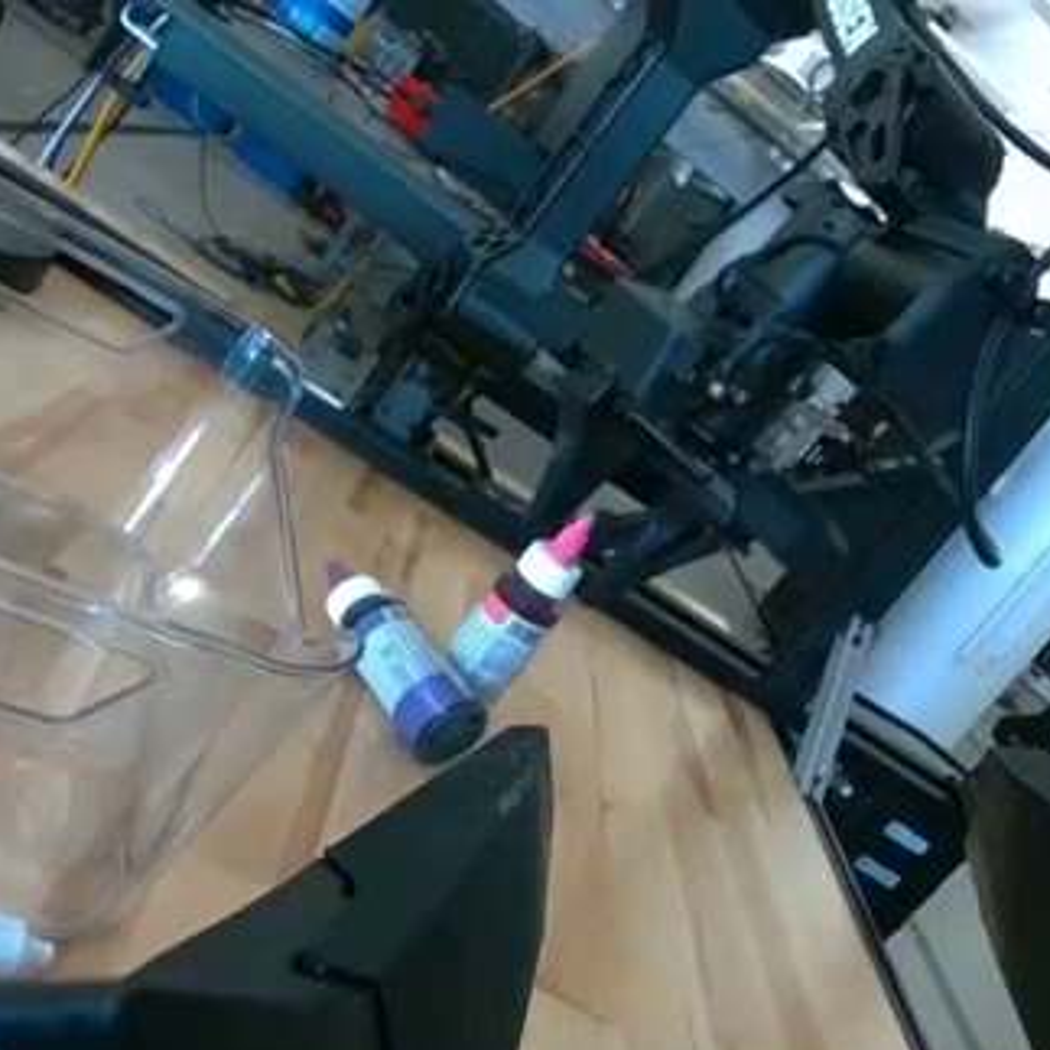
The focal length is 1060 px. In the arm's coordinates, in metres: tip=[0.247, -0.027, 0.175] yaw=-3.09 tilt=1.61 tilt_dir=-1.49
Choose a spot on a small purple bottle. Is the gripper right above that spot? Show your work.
Small purple bottle: pixel (411, 677)
Where the gripper would land: below the picture
Gap right in the picture ≈ -0.029 m
Gap up in the picture ≈ 0.306 m
Picture right, in the arm's axes = (cos(yaw), sin(yaw)) = (cos(-3.09), sin(-3.09)) = (-0.999, -0.052)
Picture up, in the arm's axes = (-sin(yaw), cos(yaw)) = (0.052, -0.999)
Move = gap right * picture right + gap up * picture up = -0.029 * (-0.999, -0.052) + 0.306 * (0.052, -0.999) = (0.045, -0.304) m
Target = tip + move = (0.247, -0.027) + (0.045, -0.304) = (0.292, -0.331) m
Distance to move = sqrt(0.045^2 + (-0.304)^2) = 0.307 m
Lined up (within 0.02 m)? 0.307 >= 0.02, so no
